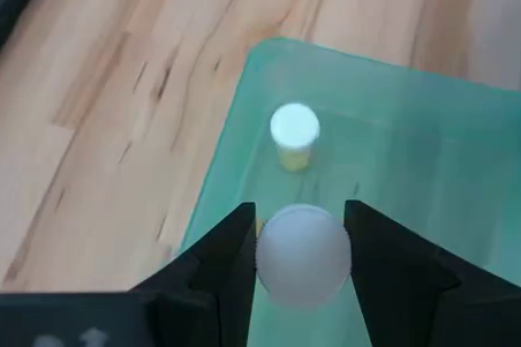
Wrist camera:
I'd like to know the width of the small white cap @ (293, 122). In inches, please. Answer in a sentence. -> My estimate is 1.0 inches.
